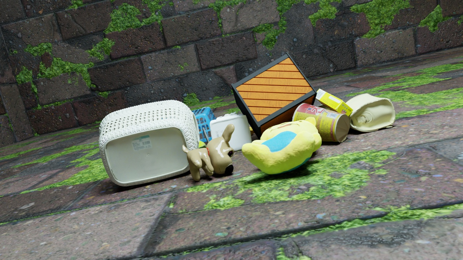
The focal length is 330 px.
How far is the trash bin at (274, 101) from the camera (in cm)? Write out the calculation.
Edges: (242, 113), (305, 77)
Actual size ≈ 20.1 cm
Apparent size = √((305 − 242)² + (113 − 77)²) = 73 px
Depth = focal length × actual size ÷ apparent size = 330 × 20.1 ÷ 73 = 90.9 cm
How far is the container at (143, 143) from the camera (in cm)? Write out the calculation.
Edges: (98, 142), (199, 142)
Actual size ≈ 24.5 cm
Apparent size = 199 − 98 = 101 px
Depth = focal length × actual size ÷ apparent size = 330 × 24.5 ÷ 101 = 80.0 cm
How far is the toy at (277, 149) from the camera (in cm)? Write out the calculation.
Edges: (247, 159), (320, 135)
Actual size ≈ 16.3 cm
Apparent size = √((320 − 247)² + (159 − 135)²) = 77 px
Depth = focal length × actual size ÷ apparent size = 330 × 16.3 ÷ 77 = 69.9 cm
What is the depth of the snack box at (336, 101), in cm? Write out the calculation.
Edges: (316, 94), (351, 112)
Actual size ≈ 10.4 cm
Apparent size = √((351 − 316)² + (112 − 94)²) = 39 px
Depth = focal length × actual size ÷ apparent size = 330 × 10.4 ÷ 39 = 88.0 cm
